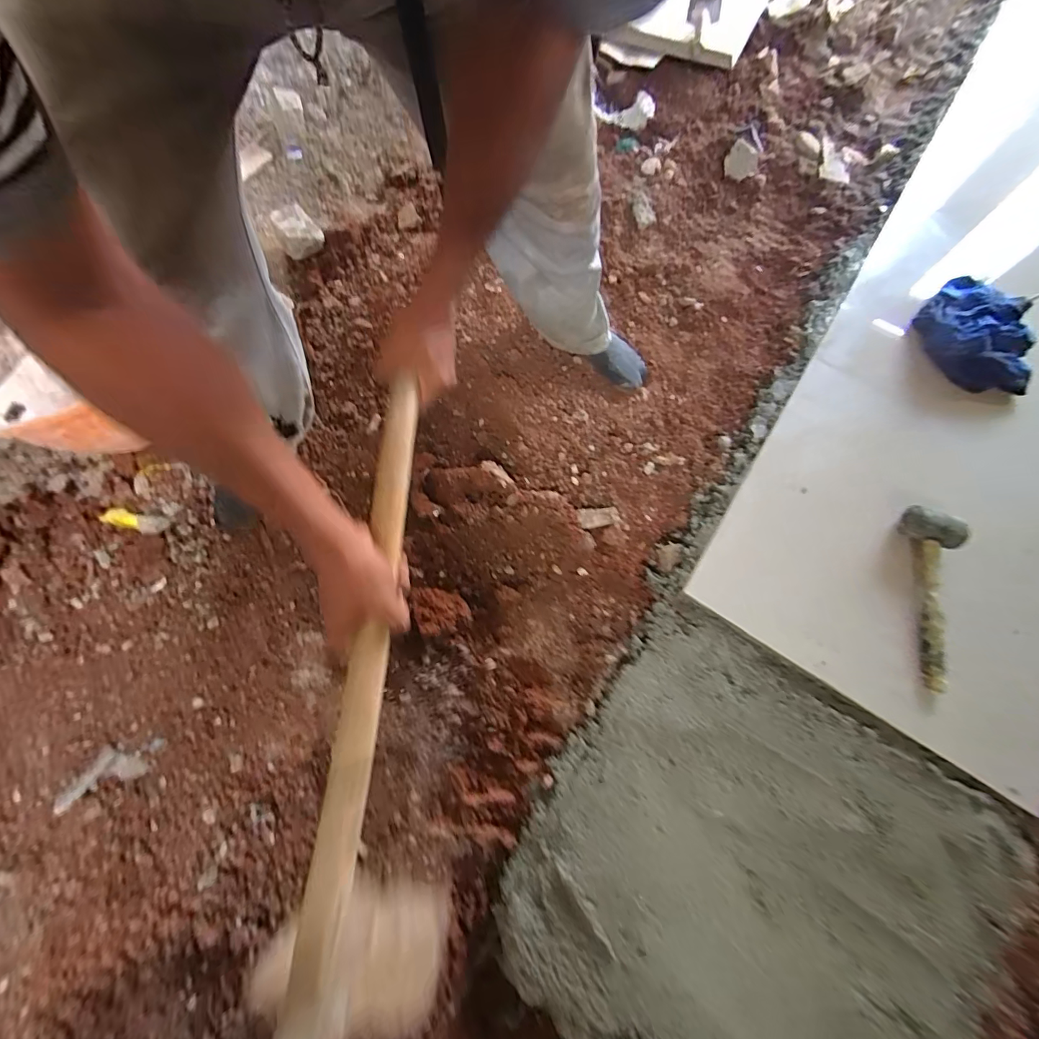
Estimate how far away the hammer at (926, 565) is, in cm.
75.6
